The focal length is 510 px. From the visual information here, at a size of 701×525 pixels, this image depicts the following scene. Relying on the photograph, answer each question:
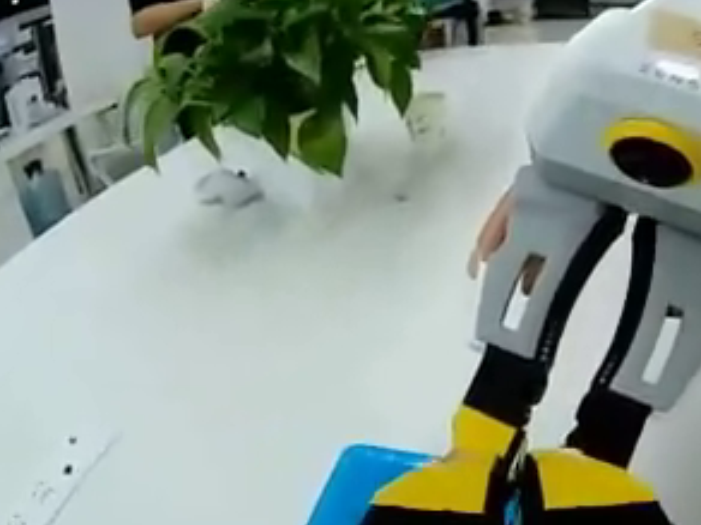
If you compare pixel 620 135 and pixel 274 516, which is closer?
pixel 620 135

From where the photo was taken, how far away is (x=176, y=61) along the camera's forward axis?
0.56m

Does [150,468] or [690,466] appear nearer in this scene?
[690,466]

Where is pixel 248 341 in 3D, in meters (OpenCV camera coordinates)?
(-0.094, 0.070, 0.447)

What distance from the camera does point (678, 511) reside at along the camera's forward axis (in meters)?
0.21

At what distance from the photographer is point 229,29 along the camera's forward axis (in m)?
0.53

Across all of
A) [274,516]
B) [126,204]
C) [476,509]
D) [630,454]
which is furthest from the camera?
[126,204]

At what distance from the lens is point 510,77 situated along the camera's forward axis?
1.11 metres

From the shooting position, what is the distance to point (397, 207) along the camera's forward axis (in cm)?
61.2

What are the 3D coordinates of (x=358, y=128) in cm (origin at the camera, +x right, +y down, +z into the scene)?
(1.0, -25.5, 95.4)

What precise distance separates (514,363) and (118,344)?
0.46 metres

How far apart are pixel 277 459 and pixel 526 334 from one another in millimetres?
233

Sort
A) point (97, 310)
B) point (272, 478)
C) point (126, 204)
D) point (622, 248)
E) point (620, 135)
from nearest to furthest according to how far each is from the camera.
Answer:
point (620, 135) → point (272, 478) → point (622, 248) → point (97, 310) → point (126, 204)

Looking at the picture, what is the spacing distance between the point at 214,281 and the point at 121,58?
2.94m

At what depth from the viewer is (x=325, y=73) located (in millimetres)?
527

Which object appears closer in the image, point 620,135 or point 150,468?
point 620,135

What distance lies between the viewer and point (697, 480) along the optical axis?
21.9 cm

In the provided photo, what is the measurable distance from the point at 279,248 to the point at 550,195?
457 mm

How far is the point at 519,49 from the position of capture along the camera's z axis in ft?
4.71

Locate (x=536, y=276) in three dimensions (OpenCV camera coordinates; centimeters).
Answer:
(6.1, 0.5, 16.0)

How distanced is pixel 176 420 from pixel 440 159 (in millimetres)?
522

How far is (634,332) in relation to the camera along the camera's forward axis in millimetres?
139

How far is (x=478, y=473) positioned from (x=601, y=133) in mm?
89
